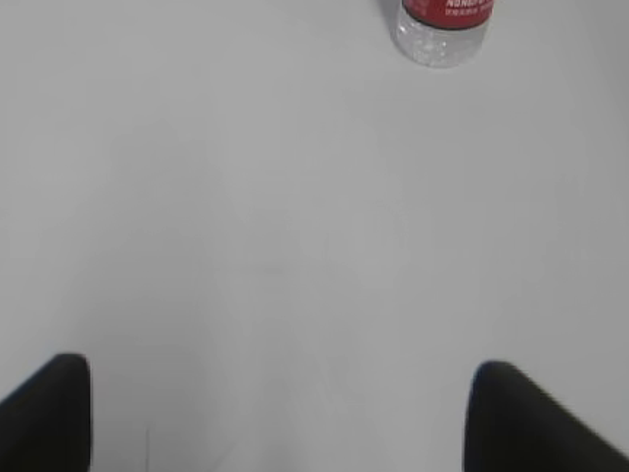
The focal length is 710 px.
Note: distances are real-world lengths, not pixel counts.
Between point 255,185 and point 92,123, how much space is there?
0.117 meters

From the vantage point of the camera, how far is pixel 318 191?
0.420 meters

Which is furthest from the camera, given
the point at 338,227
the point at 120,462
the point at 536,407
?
the point at 338,227

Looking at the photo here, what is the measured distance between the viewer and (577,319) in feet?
1.232

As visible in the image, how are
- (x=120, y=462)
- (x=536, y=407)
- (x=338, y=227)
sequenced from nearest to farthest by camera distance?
(x=536, y=407) < (x=120, y=462) < (x=338, y=227)

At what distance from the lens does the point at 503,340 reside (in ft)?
1.203

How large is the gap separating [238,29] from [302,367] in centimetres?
27.0

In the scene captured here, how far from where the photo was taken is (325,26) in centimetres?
51.6

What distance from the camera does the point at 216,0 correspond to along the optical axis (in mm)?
531

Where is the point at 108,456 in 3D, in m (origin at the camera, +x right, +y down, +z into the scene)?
(-0.092, 0.098, 0.321)

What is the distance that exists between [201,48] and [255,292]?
206 mm

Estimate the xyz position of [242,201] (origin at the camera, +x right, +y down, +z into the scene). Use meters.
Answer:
(-0.042, -0.020, 0.413)

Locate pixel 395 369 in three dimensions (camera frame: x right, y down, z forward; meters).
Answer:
(0.039, 0.064, 0.354)

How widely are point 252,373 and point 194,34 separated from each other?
26.8 centimetres

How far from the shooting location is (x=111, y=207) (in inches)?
15.98

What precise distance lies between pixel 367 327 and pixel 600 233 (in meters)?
0.146

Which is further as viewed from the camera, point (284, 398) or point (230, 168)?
point (230, 168)

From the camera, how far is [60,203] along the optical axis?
0.406m

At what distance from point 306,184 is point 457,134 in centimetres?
10.4

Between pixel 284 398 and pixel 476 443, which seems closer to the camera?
pixel 476 443

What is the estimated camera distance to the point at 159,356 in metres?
0.351

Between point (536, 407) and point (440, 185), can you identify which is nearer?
point (536, 407)

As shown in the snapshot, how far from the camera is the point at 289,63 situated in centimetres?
49.0
